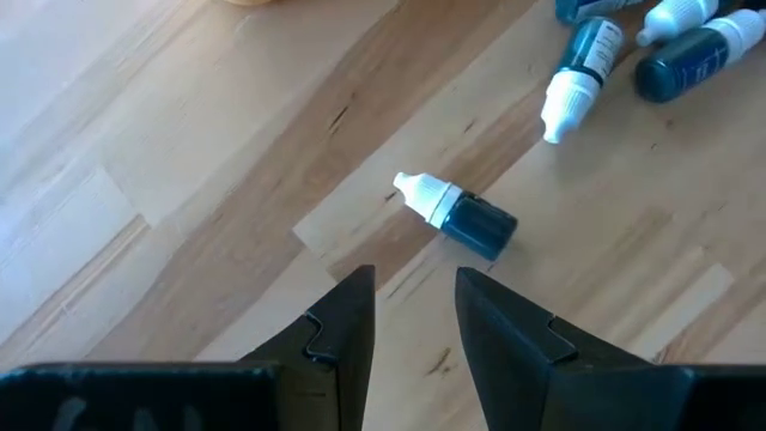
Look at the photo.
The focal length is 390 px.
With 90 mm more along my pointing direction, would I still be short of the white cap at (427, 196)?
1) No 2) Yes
1) No
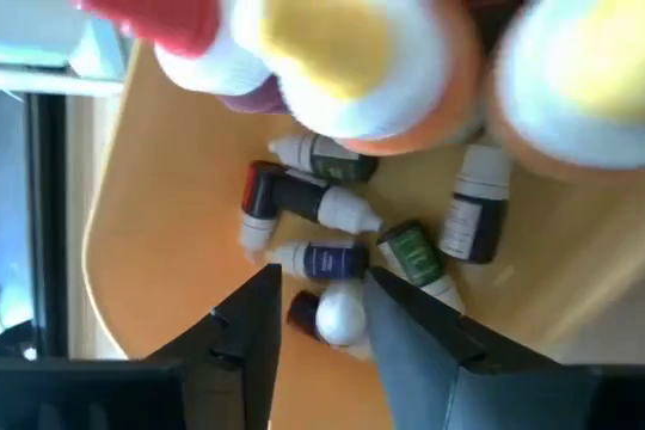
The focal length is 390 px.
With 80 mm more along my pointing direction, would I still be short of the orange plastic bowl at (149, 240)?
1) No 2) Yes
1) No
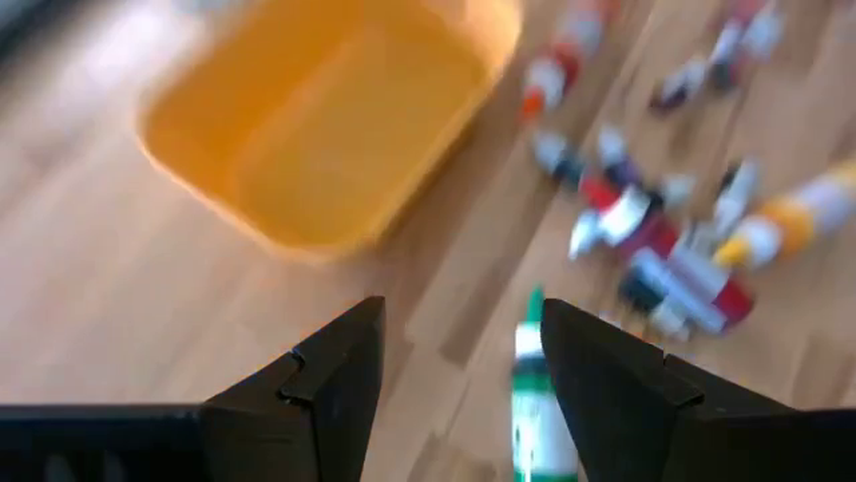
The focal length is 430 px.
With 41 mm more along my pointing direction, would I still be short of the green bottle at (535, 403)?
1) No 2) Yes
2) Yes
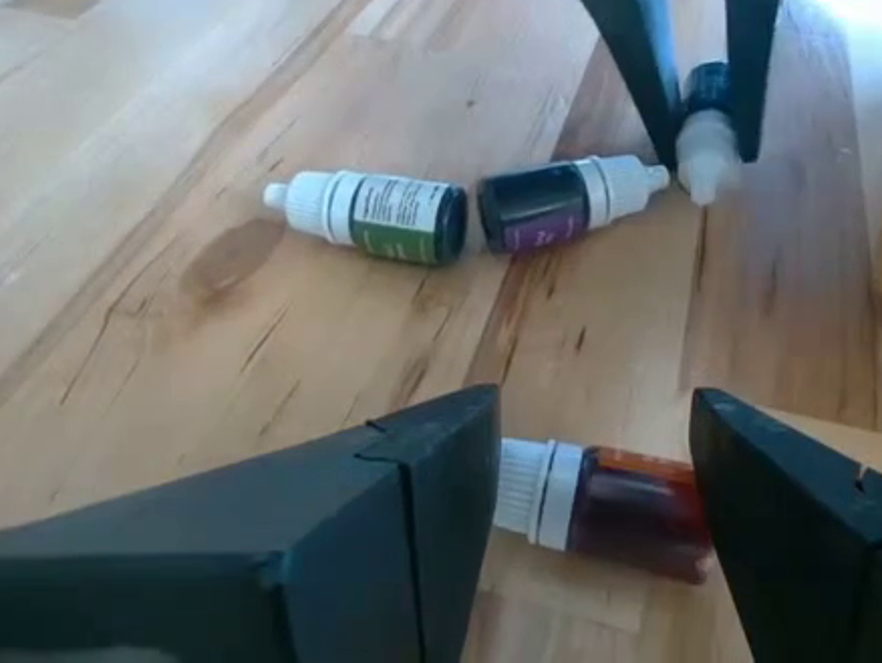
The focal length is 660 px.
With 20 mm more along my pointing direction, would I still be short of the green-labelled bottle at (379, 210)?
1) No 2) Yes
2) Yes
